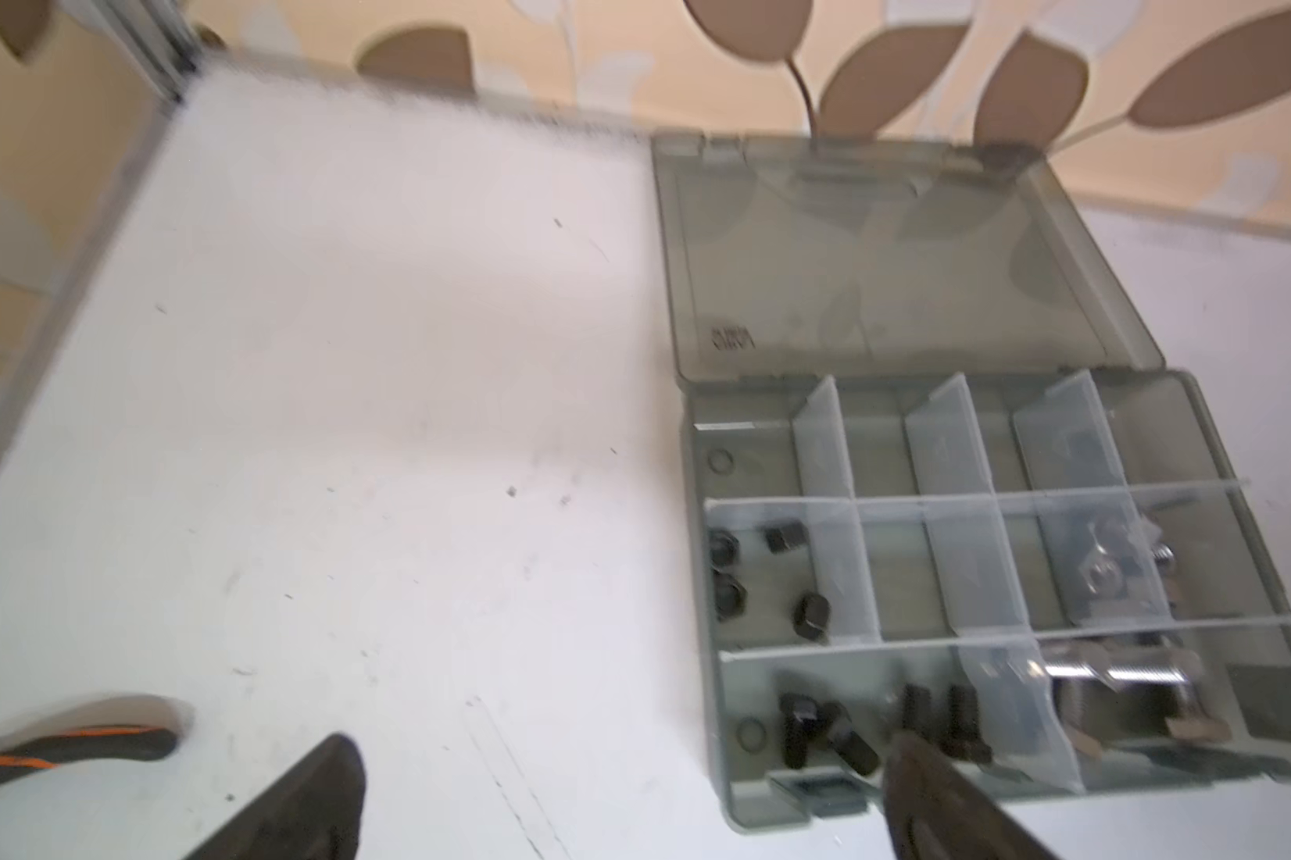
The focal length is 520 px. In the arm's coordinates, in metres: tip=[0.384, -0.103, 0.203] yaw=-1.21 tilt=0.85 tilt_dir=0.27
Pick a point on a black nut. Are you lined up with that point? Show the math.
Black nut: at (811, 613)
Spot straight below the gripper: (587, 712)
Offset right in the picture ≈ 0.115 m
Offset up in the picture ≈ 0.045 m
Picture right, in the arm's axes = (cos(yaw), sin(yaw)) = (cos(-1.21), sin(-1.21)) = (0.353, -0.936)
Picture up, in the arm's axes = (-sin(yaw), cos(yaw)) = (0.936, 0.353)
Move = offset right × picture right + offset up × picture up = 0.115 × (0.353, -0.936) + 0.045 × (0.936, 0.353) = (0.083, -0.092) m
New position = tip + move = (0.384, -0.103) + (0.083, -0.092) = (0.467, -0.195) m
Distance to move = √(0.083² + (-0.092)²) = 0.124 m
Lined up (within 0.02 m)? 0.124 ≥ 0.02, so no
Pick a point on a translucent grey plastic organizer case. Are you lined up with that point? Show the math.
Translucent grey plastic organizer case: at (936, 401)
Spot straight below the gripper: (587, 712)
Offset right in the picture ≈ 0.196 m
Offset up in the picture ≈ 0.156 m
Picture right, in the arm's axes = (cos(yaw), sin(yaw)) = (cos(-1.21), sin(-1.21)) = (0.353, -0.936)
Picture up, in the arm's axes = (-sin(yaw), cos(yaw)) = (0.936, 0.353)
Move = offset right × picture right + offset up × picture up = 0.196 × (0.353, -0.936) + 0.156 × (0.936, 0.353) = (0.215, -0.128) m
New position = tip + move = (0.384, -0.103) + (0.215, -0.128) = (0.599, -0.231) m
Distance to move = √(0.215² + (-0.128)²) = 0.250 m
Lined up (within 0.02 m)? 0.250 ≥ 0.02, so no
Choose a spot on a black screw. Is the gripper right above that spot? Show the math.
Black screw: at (963, 744)
Spot straight below the gripper: (587, 712)
Offset right in the picture ≈ 0.186 m
Offset up in the picture ≈ -0.014 m
Picture right, in the arm's axes = (cos(yaw), sin(yaw)) = (cos(-1.21), sin(-1.21)) = (0.353, -0.936)
Picture up, in the arm's axes = (-sin(yaw), cos(yaw)) = (0.936, 0.353)
Move = offset right × picture right + offset up × picture up = 0.186 × (0.353, -0.936) + (-0.014) × (0.936, 0.353) = (0.053, -0.179) m
New position = tip + move = (0.384, -0.103) + (0.053, -0.179) = (0.437, -0.282) m
Distance to move = √(0.053² + (-0.179)²) = 0.187 m
Lined up (within 0.02 m)? 0.187 ≥ 0.02, so no
